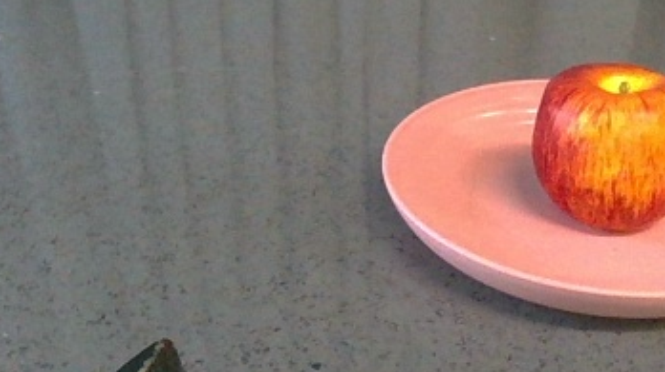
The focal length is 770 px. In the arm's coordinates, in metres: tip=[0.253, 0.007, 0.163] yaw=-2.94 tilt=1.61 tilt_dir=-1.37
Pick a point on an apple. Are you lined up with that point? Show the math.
Apple: at (614, 145)
Going straight down, the gripper lands: below the image
Error right in the image ≈ 0.070 m
Error up in the image ≈ 0.197 m
Image right, in the arm's axes = (cos(yaw), sin(yaw)) = (cos(-2.94), sin(-2.94)) = (-0.980, -0.200)
Image up, in the arm's axes = (-sin(yaw), cos(yaw)) = (0.200, -0.980)
Move = error right × image right + error up × image up = 0.070 × (-0.980, -0.200) + 0.197 × (0.200, -0.980) = (-0.029, -0.207) m
Goal = tip + move = (0.253, 0.007) + (-0.029, -0.207) = (0.224, -0.200) m
Length of the move = √((-0.029)² + (-0.207)²) = 0.209 m
Lined up (within 0.02 m)? 0.209 ≥ 0.02, so no
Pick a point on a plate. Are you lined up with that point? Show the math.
Plate: at (472, 182)
Going straight down, the gripper lands: below the image
Error right in the image ≈ 0.020 m
Error up in the image ≈ 0.253 m
Image right, in the arm's axes = (cos(yaw), sin(yaw)) = (cos(-2.94), sin(-2.94)) = (-0.980, -0.200)
Image up, in the arm's axes = (-sin(yaw), cos(yaw)) = (0.200, -0.980)
Move = error right × image right + error up × image up = 0.020 × (-0.980, -0.200) + 0.253 × (0.200, -0.980) = (0.031, -0.252) m
Goal = tip + move = (0.253, 0.007) + (0.031, -0.252) = (0.284, -0.245) m
Length of the move = √(0.031² + (-0.252)²) = 0.254 m
Lined up (within 0.02 m)? 0.254 ≥ 0.02, so no
